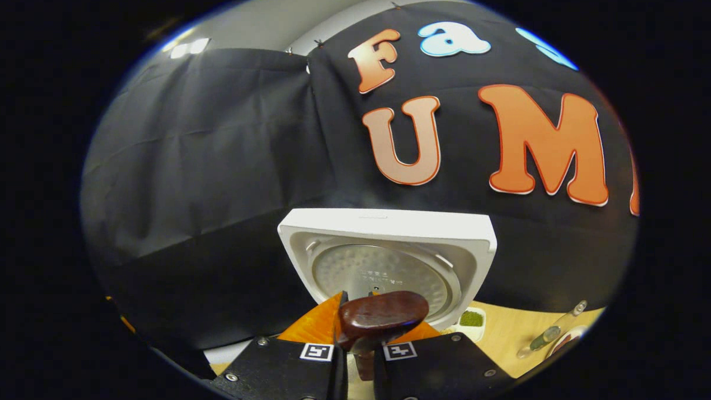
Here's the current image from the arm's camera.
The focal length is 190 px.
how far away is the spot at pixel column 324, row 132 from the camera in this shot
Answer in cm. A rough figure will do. 78 centimetres
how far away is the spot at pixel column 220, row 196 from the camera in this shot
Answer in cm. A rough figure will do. 64 centimetres
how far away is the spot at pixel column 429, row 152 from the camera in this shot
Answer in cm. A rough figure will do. 51 centimetres
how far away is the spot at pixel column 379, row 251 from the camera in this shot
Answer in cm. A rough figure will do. 18 centimetres
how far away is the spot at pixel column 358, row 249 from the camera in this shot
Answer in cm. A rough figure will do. 19 centimetres
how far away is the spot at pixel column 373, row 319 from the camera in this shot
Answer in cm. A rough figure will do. 7 centimetres
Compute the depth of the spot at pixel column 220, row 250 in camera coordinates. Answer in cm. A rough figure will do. 63 centimetres
